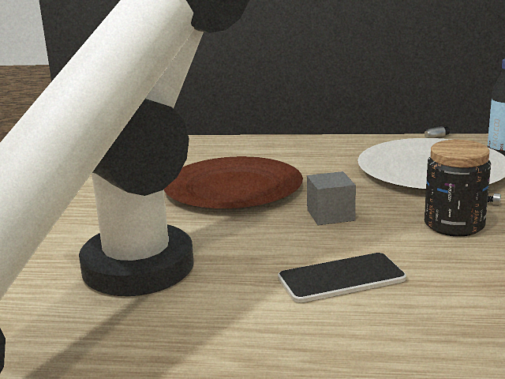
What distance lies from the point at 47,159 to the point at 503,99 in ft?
2.757

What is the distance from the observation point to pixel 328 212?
0.999m

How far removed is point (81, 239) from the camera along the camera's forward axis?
0.994 m

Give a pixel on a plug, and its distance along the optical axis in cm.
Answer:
(436,132), 133.0 cm

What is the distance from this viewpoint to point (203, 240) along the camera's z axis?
0.975 metres

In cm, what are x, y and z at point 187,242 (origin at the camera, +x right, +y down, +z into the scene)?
(-8.3, 6.8, 89.2)

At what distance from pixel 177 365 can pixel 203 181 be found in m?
0.498

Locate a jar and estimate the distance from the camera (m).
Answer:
(457,187), 0.920 m

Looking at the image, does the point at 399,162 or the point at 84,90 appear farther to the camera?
the point at 399,162

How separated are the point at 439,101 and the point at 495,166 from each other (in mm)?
419

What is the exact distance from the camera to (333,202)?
3.264 feet

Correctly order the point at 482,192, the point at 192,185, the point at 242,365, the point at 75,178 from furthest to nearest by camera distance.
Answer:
1. the point at 192,185
2. the point at 482,192
3. the point at 242,365
4. the point at 75,178

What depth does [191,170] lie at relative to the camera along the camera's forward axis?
47.36 inches

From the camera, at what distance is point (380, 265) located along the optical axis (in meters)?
0.870

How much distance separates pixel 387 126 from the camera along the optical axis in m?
1.577

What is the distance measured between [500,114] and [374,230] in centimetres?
38.4

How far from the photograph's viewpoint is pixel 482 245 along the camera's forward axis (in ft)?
3.033

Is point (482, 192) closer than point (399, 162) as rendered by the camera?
Yes

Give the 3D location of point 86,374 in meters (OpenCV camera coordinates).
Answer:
(-0.168, 0.187, 0.704)
